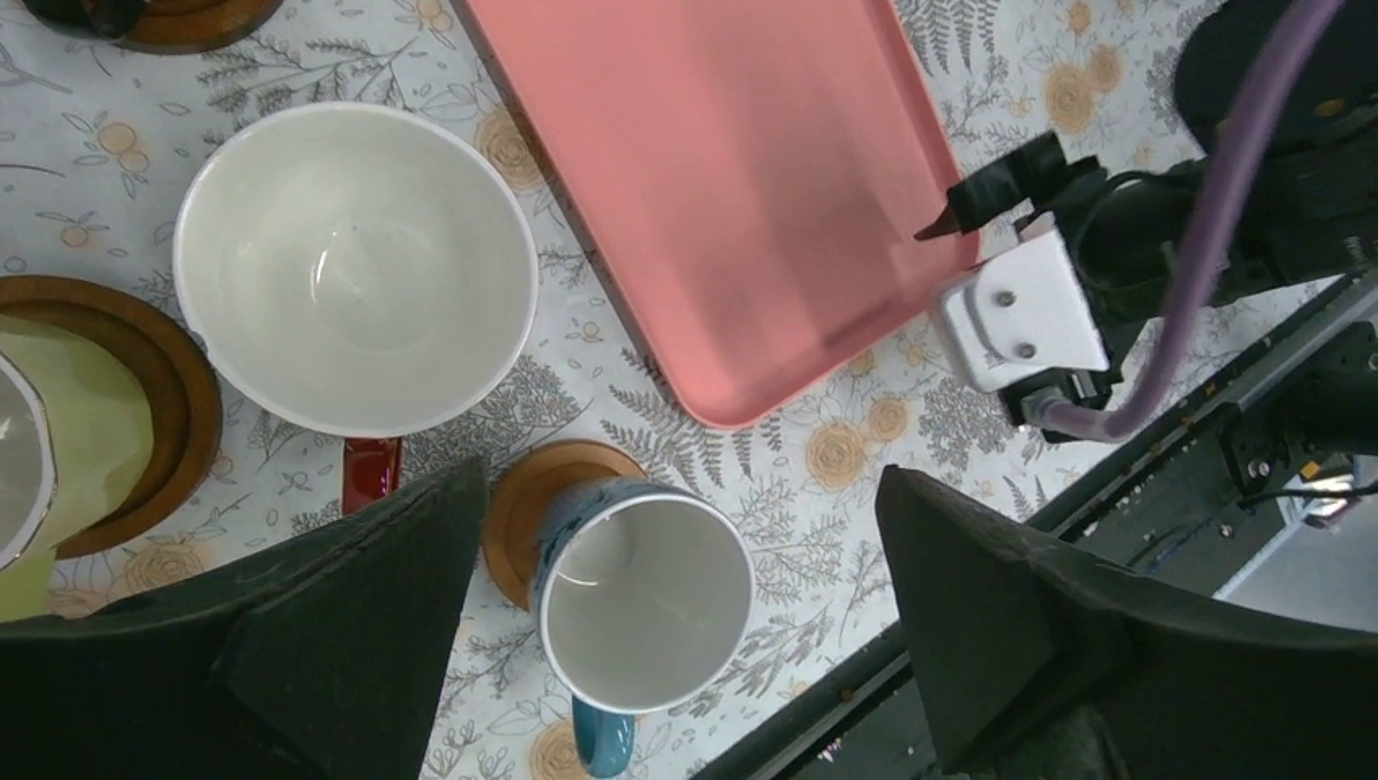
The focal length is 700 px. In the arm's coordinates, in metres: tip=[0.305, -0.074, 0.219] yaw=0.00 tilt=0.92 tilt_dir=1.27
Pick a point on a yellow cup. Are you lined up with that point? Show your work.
Yellow cup: at (73, 402)
Spot straight below the gripper: (534, 431)
Offset right in the picture ≈ -0.146 m
Offset up in the picture ≈ 0.016 m
Picture right, in the arm's axes = (cos(yaw), sin(yaw)) = (cos(0.00), sin(0.00)) = (1.000, 0.000)
Picture up, in the arm's axes = (-sin(yaw), cos(yaw)) = (0.000, 1.000)
Move = offset right × picture right + offset up × picture up = -0.146 × (1.000, 0.000) + 0.016 × (0.000, 1.000) = (-0.146, 0.016) m
Target = tip + move = (0.305, -0.074) + (-0.146, 0.016) = (0.159, -0.058) m
Distance to move = √((-0.146)² + 0.016²) = 0.147 m
Lined up (within 0.02 m)? 0.147 ≥ 0.02, so no
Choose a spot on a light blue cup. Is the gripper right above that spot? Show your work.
Light blue cup: at (644, 580)
Spot straight below the gripper: (534, 431)
Offset right in the picture ≈ 0.046 m
Offset up in the picture ≈ -0.069 m
Picture right, in the arm's axes = (cos(yaw), sin(yaw)) = (cos(0.00), sin(0.00)) = (1.000, 0.000)
Picture up, in the arm's axes = (-sin(yaw), cos(yaw)) = (0.000, 1.000)
Move = offset right × picture right + offset up × picture up = 0.046 × (1.000, 0.000) + (-0.069) × (0.000, 1.000) = (0.046, -0.069) m
Target = tip + move = (0.305, -0.074) + (0.046, -0.069) = (0.351, -0.143) m
Distance to move = √(0.046² + (-0.069)²) = 0.083 m
Lined up (within 0.02 m)? 0.083 ≥ 0.02, so no
